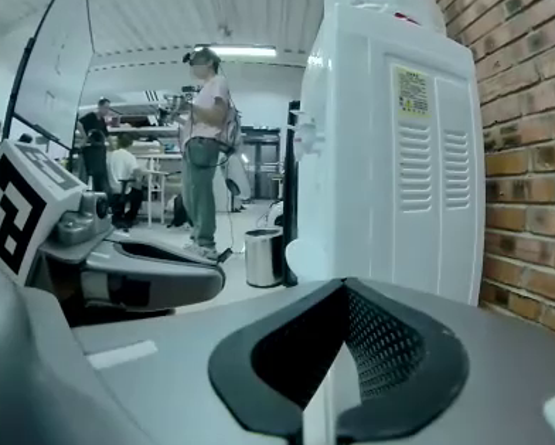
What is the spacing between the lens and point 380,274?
251mm

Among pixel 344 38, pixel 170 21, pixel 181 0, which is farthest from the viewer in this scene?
pixel 170 21

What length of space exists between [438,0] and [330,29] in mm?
613

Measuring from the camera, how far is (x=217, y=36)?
2678 mm

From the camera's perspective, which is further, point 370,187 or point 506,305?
point 506,305

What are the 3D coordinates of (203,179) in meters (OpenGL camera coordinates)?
(-0.574, 0.310, -1.653)

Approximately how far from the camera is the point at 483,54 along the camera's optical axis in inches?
9.70

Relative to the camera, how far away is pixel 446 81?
0.210m

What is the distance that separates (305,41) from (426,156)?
3674 mm

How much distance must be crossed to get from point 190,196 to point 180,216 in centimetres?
194.1

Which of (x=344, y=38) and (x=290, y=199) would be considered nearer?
(x=344, y=38)

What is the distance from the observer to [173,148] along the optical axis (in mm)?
3758

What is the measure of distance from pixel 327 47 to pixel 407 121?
15.0cm

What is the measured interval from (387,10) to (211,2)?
10.268ft

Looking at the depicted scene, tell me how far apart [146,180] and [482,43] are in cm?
418.3

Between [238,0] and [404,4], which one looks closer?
[404,4]

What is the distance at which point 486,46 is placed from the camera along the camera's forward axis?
22.9 cm

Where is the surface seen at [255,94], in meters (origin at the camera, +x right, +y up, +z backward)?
(-0.535, 2.384, -3.709)

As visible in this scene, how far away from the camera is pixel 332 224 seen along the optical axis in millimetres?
239

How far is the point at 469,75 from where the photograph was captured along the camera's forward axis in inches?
8.08

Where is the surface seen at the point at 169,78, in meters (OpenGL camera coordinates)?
(-2.255, 2.561, -3.545)

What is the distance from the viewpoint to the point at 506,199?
0.939 ft

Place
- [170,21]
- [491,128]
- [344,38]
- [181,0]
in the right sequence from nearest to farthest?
[344,38]
[491,128]
[181,0]
[170,21]
